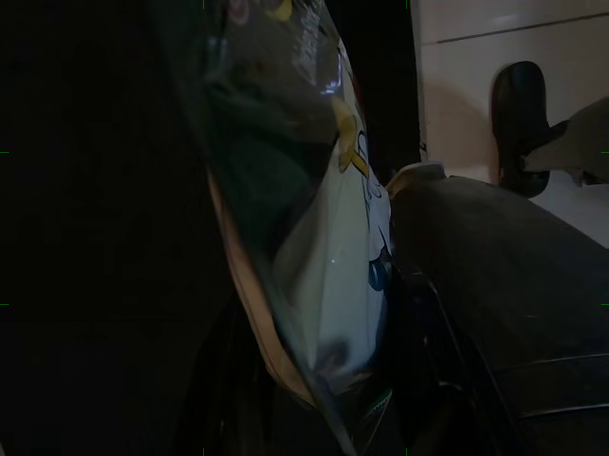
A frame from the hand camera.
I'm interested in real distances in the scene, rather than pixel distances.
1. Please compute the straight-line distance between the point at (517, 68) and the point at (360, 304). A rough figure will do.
Straight line: 602 millimeters.
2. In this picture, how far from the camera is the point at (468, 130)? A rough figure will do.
Depth: 560 millimeters.
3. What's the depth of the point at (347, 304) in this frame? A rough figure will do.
About 72 millimeters.
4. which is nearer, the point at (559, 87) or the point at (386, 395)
Should be the point at (386, 395).
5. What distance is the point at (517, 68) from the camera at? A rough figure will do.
The point at (517, 68) sits about 542 millimeters away.
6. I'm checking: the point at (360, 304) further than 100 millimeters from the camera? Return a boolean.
False
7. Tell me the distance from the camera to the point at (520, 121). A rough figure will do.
549 millimeters.
